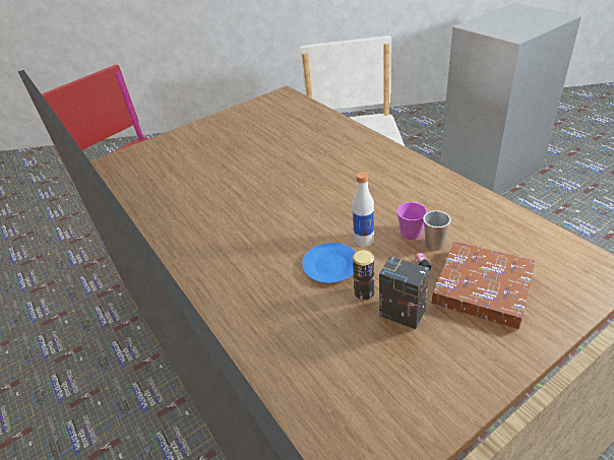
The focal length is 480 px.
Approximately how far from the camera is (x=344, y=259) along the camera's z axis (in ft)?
4.482

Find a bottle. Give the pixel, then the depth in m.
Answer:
(363, 212), 1.323 m

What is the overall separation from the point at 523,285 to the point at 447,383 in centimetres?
32.5

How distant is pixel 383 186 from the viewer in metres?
1.619

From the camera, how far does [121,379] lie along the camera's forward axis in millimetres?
1941

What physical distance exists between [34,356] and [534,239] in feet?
6.612

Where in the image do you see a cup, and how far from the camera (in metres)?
(411, 226), 1.365 metres

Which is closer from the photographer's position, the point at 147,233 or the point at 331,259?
the point at 331,259

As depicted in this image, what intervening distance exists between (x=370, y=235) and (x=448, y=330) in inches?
14.12

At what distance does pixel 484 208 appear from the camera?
1479 millimetres

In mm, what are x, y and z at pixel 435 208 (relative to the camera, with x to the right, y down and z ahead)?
(403, -67, 1503)

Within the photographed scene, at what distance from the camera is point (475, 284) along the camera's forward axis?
1.198 m

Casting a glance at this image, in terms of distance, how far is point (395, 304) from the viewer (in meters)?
1.143

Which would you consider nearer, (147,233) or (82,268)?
(147,233)

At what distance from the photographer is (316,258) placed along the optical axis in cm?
137.7

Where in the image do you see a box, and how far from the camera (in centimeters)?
[484, 283], 119.7 centimeters

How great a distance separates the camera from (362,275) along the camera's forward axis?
1187 mm

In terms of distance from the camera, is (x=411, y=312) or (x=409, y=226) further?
(x=409, y=226)

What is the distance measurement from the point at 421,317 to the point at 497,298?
18.7cm

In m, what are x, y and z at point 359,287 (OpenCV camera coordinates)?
(0.133, 0.147, 1.221)
